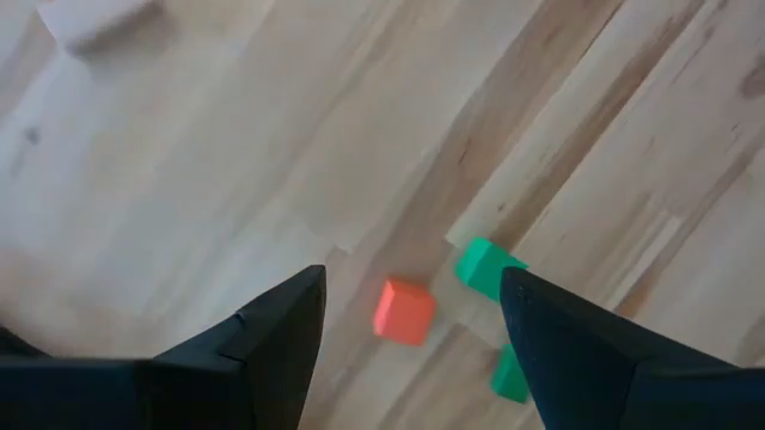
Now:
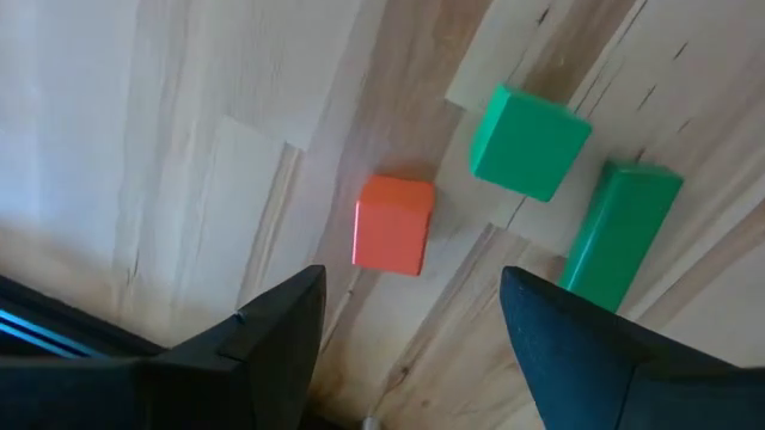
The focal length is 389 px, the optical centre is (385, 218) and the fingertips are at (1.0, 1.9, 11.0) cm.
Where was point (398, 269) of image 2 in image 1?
[406, 340]
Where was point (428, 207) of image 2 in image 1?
[431, 301]
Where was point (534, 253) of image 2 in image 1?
[482, 347]
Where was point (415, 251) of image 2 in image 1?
[420, 329]
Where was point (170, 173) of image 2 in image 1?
[234, 252]
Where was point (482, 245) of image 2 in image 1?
[450, 338]
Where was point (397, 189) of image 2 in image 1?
[406, 287]
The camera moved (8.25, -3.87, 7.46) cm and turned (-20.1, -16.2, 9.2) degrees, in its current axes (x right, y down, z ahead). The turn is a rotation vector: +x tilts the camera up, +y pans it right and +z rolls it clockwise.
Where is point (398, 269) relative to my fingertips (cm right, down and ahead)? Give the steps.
Match in image 1: (406, 340)
Lens distortion: small
With the camera's turn undone = (406, 340) rotated by (20.1, 16.2, -9.2) degrees = (527, 188)
Shift in x = 527 - 398 = 129 px
Pixels from centre = 527 - 385 = 142 px
Depth = (focal length * move right - pixels from centre * move ahead) / shift = (389 * 8.25 - 142 * 7.46) / 129 = (3209.25 - 1059.32) / 129 = 2149.93 / 129 = 16.7 cm
Right of the camera = (x - centre x) * depth / focal length = (398 - 385) * 16.7 / 389 = 0.6 cm
Down from the camera = (y - centre y) * depth / focal length = (269 - 218) * 16.7 / 389 = 2.2 cm
Offset = (right, down, depth) - fingertips = (0.6, 2.2, 16.7) - (1.0, 1.9, 11.0) = (-0.4, 0.3, 5.7) cm
Between the fingers? no
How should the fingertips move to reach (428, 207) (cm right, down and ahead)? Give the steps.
Match in image 1: (431, 301)
Lens distortion: small
With the camera's turn undone = (431, 301) rotated by (20.1, 16.2, -9.2) degrees = (552, 145)
Shift in x = 552 - 428 = 124 px
Pixels from centre = 552 - 385 = 167 px
Depth = (focal length * move right - pixels from centre * move ahead) / shift = (389 * 8.25 - 167 * 7.46) / 124 = (3209.25 - 1245.82) / 124 = 1963.43 / 124 = 15.8 cm
Right of the camera = (x - centre x) * depth / focal length = (428 - 385) * 15.8 / 389 = 1.7 cm
Down from the camera = (y - centre y) * depth / focal length = (207 - 218) * 15.8 / 389 = -0.4 cm
Offset = (right, down, depth) - fingertips = (1.7, -0.4, 15.8) - (1.0, 1.9, 11.0) = (0.7, -2.3, 4.8) cm
Between the fingers? no
